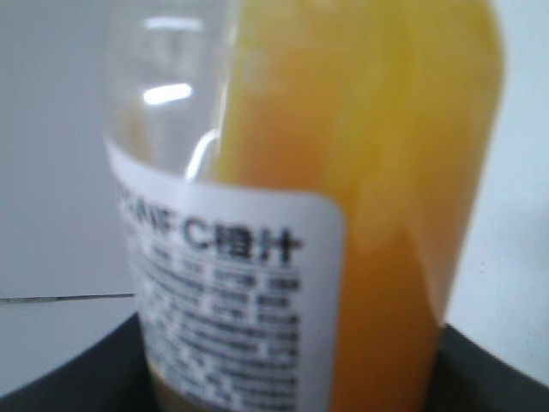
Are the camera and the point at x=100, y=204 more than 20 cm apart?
yes
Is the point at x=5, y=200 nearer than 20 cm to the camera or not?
no
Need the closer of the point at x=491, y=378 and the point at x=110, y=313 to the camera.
The point at x=491, y=378 is closer to the camera.
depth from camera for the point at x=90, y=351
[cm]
Somewhere near 8.0 cm.
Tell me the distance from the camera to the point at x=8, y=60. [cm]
It's 31.6 cm away.
